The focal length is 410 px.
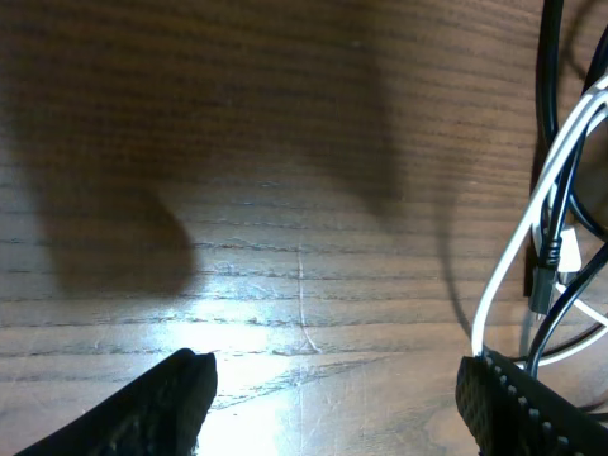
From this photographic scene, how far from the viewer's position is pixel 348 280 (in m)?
0.128

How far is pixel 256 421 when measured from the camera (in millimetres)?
135

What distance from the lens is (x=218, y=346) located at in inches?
4.82

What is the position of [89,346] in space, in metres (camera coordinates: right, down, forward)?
(-0.056, 0.031, 0.112)

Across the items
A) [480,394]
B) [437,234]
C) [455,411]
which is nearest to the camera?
[480,394]

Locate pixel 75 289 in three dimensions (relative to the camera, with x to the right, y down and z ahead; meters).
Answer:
(-0.056, 0.015, 0.107)

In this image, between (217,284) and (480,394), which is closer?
(480,394)

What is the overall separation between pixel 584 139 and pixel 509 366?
95 mm

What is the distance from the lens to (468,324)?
5.85 inches

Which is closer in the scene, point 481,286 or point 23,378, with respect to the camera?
point 23,378

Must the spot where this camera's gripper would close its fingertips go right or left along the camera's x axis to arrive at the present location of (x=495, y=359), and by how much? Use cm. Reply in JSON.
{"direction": "right", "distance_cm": 3.3}

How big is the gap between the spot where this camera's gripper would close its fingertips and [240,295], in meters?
0.038

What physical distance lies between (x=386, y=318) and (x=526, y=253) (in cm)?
5.9

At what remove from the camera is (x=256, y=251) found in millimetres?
117

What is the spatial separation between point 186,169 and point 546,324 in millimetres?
138

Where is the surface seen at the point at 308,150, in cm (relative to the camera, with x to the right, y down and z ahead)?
(0.1, -2.1, 11.2)

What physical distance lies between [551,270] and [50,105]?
6.18 inches

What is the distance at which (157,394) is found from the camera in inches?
3.02

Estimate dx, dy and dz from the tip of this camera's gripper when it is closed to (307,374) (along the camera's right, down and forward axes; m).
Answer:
(-0.006, 0.014, 0.040)

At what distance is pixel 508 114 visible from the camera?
126mm

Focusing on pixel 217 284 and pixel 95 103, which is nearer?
pixel 95 103

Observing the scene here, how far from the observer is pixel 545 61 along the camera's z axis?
121mm

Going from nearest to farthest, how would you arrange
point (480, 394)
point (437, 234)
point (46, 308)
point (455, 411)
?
point (480, 394) → point (46, 308) → point (437, 234) → point (455, 411)

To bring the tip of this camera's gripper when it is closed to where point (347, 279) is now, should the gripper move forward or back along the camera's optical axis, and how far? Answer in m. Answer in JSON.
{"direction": "forward", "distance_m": 0.033}

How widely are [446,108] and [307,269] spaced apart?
63mm

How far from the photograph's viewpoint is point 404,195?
12.4 centimetres

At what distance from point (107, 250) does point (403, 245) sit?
8.4 centimetres
